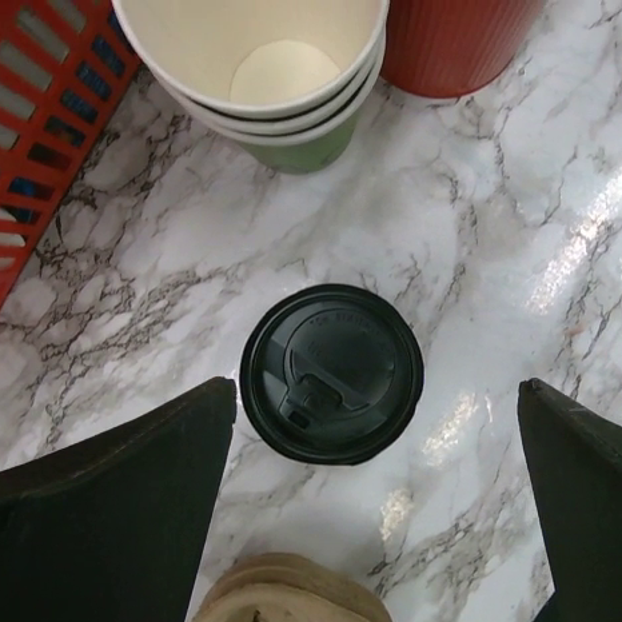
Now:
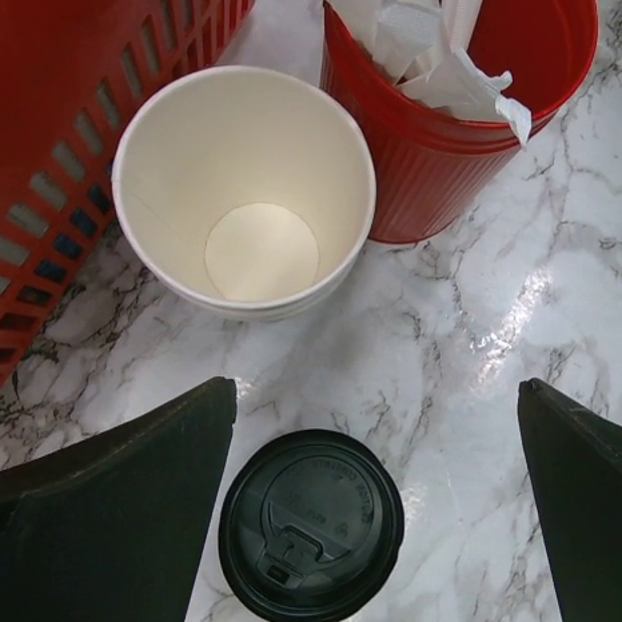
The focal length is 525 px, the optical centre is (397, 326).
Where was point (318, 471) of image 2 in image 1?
[340, 324]
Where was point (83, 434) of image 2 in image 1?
[121, 281]
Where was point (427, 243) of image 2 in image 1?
[471, 99]
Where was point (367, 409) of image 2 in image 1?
[397, 271]
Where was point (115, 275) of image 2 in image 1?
[147, 123]
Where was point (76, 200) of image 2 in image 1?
[97, 25]
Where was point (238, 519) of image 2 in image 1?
[260, 362]
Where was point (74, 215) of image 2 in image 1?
[97, 44]
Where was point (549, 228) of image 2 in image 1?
[610, 86]
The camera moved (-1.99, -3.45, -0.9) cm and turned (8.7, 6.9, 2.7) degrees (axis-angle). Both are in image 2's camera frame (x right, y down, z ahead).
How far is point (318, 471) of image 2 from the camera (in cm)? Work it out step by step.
Same point in image 1: (340, 324)
Lens distortion: small
Without the rotation = (340, 324) rotated by (-8.7, -6.9, -2.7) degrees = (276, 409)
Shift in y = 409 - 471 = -62 px
Pixels from centre = 409 - 326 = 83 px
Depth = (focal length * move down - pixels from centre * move ahead) / shift = (525 * (-3.45) - 83 * (-0.9)) / (-62) = (-1811.25 - (-74.7)) / (-62) = -1736.55 / (-62) = 28.0 cm
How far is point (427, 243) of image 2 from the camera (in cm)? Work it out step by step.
Same point in image 1: (471, 99)
Lens distortion: small
Without the rotation = (471, 99) rotated by (-8.7, -6.9, -2.7) degrees = (397, 188)
Shift in y = 188 - 243 = -55 px
Pixels from centre = 188 - 326 = -138 px
Depth = (focal length * move down - pixels from centre * move ahead) / shift = (525 * (-3.45) - (-138) * (-0.9)) / (-55) = (-1811.25 - 124.2) / (-55) = -1935.45 / (-55) = 35.2 cm
